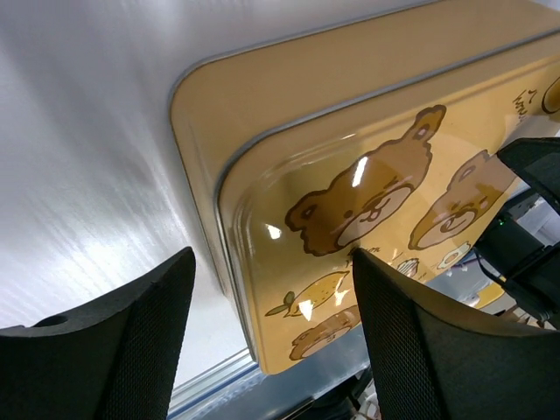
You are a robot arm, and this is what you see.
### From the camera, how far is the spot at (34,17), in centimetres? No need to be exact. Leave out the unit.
9

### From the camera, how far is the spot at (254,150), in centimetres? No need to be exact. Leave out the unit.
9

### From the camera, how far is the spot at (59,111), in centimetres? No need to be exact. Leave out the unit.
11

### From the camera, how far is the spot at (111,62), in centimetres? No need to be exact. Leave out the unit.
11

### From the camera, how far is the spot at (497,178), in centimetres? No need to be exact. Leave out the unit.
18

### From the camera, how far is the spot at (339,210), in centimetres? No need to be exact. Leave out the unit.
12

